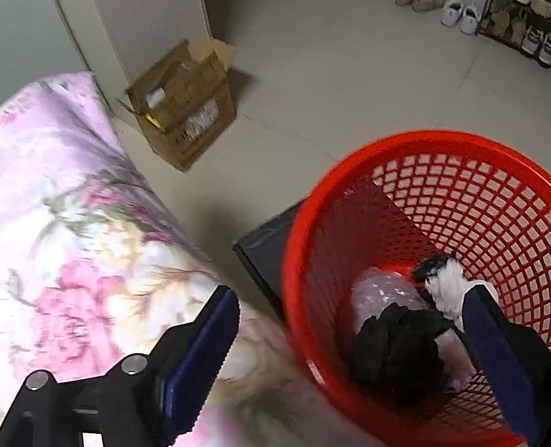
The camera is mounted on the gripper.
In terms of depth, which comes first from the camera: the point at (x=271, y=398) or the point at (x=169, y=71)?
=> The point at (x=271, y=398)
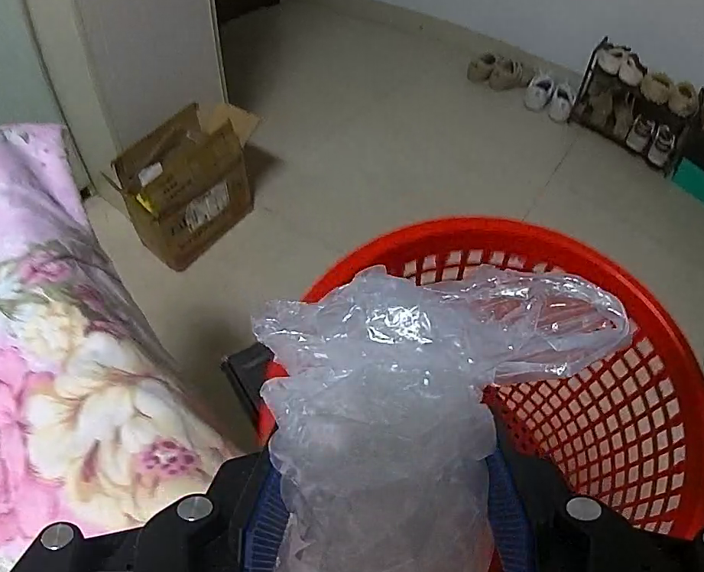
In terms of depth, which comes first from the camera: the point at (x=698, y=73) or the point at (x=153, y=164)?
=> The point at (x=153, y=164)
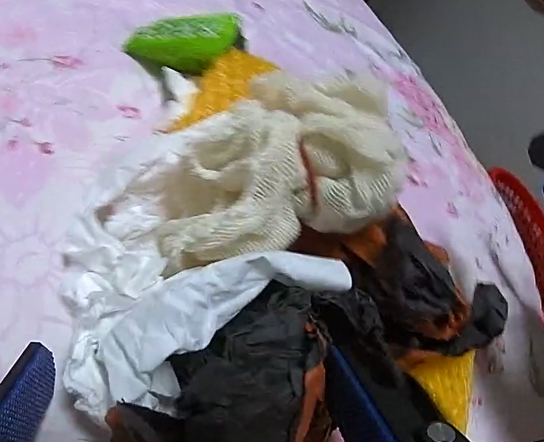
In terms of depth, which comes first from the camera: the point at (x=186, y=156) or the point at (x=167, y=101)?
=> The point at (x=186, y=156)
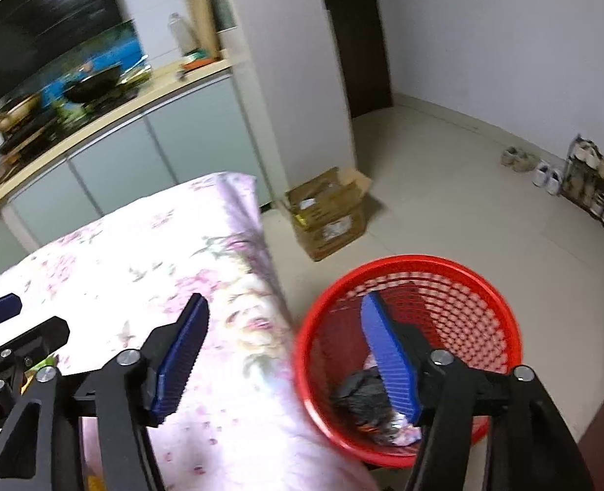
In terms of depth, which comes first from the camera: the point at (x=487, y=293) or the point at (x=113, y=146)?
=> The point at (x=487, y=293)
